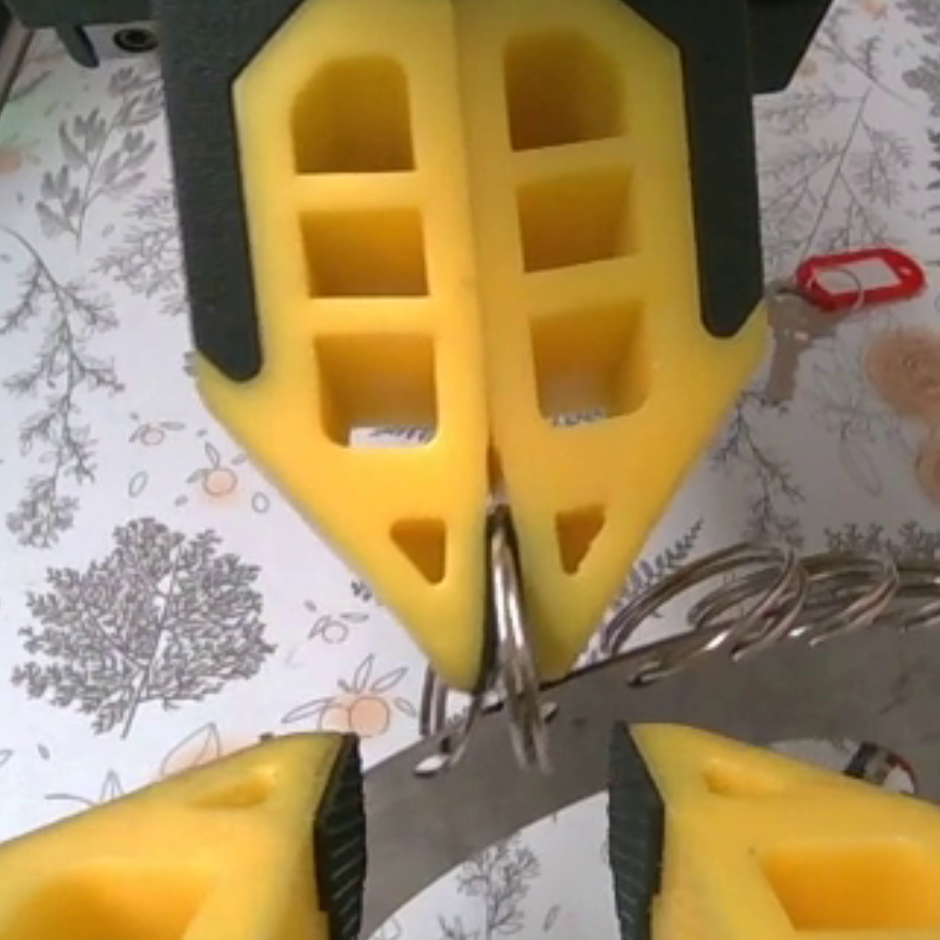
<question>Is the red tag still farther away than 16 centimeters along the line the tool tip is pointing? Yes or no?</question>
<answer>yes</answer>
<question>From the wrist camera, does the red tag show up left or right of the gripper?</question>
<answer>The red tag? right.</answer>
